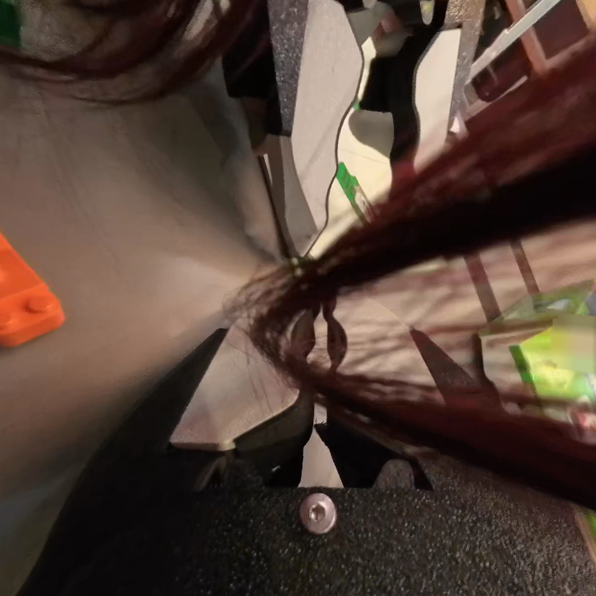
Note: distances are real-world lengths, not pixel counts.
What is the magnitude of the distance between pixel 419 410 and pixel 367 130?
0.567 ft

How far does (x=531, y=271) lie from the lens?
24.60 inches

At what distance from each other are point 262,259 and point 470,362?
209mm

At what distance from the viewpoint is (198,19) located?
168 mm

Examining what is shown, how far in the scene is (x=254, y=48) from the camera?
107mm

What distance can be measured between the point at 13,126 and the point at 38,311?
65 millimetres

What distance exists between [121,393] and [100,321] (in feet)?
0.081

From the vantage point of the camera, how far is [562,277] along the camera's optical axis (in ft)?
2.788

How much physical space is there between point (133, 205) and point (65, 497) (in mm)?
96

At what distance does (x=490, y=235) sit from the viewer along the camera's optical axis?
6.0cm

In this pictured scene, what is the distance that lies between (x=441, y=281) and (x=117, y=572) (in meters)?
0.279

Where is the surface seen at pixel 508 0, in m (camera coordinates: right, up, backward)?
(0.888, 1.239, -1.222)

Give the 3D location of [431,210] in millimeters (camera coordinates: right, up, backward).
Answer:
(30, 19, -64)

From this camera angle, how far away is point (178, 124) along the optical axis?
0.473ft

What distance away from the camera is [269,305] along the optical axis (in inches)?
4.26

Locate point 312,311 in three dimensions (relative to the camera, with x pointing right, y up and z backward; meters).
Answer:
(0.006, -0.005, -0.108)

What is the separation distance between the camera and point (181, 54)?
156 millimetres

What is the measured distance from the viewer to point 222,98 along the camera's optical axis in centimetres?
16.5
